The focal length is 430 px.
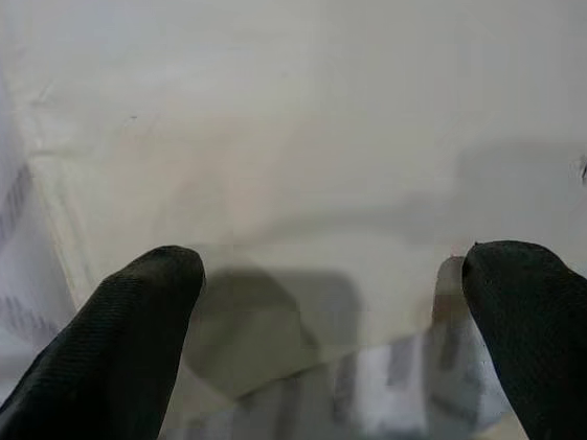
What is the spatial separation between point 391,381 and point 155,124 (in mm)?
91

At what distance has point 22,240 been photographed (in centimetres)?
10.2

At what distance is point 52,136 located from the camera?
10.3cm

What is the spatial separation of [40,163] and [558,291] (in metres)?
0.11

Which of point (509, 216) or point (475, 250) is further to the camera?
point (509, 216)

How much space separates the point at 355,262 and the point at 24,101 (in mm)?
90

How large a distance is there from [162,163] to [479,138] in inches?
3.45

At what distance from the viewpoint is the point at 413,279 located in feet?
0.37

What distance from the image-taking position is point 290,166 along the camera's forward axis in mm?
112

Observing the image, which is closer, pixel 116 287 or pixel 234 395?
pixel 116 287

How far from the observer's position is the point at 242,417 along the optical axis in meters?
0.11

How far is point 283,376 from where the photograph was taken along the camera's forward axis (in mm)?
110

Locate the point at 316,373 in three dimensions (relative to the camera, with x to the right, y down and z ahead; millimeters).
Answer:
(6, 41, 112)

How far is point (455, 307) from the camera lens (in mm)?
116

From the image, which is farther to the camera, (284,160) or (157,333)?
(284,160)

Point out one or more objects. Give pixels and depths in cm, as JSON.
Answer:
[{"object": "white cover", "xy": [311, 134], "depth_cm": 11.3}]

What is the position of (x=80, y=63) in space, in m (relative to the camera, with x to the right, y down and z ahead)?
(-0.052, -0.038, 0.104)

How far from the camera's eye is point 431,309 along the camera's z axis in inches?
4.55
